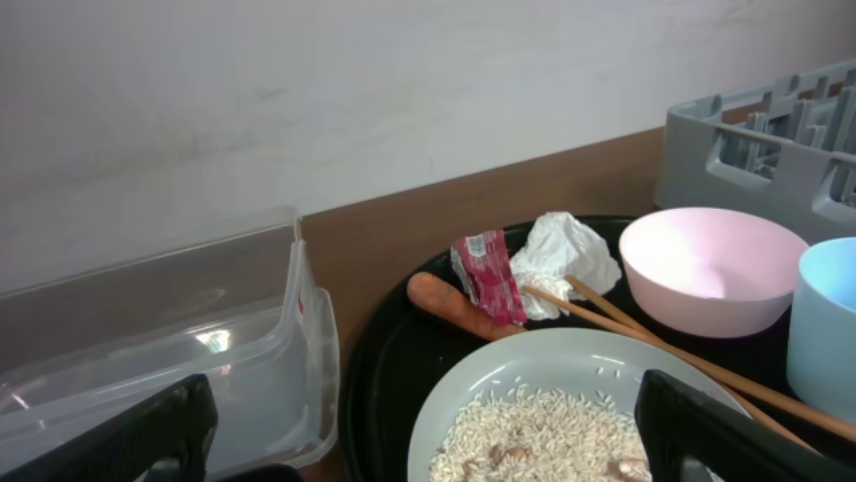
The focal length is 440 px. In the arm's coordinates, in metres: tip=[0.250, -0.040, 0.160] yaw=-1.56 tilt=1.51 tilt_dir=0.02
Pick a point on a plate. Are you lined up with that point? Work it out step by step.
Plate: at (562, 355)
Where the gripper would land, going straight down: below the image
Error right in the image ≈ 0.069 m
Error up in the image ≈ 0.157 m
Image right, in the arm's axes = (cos(yaw), sin(yaw)) = (cos(-1.56), sin(-1.56)) = (0.011, -1.000)
Image up, in the arm's axes = (-sin(yaw), cos(yaw)) = (1.000, 0.011)
Move = error right · image right + error up · image up = 0.069 · (0.011, -1.000) + 0.157 · (1.000, 0.011) = (0.158, -0.067) m
New position = tip + move = (0.250, -0.040) + (0.158, -0.067) = (0.408, -0.107) m
Distance to move = √(0.158² + (-0.067)²) = 0.172 m
Lined up (within 0.02 m)? 0.172 ≥ 0.02, so no
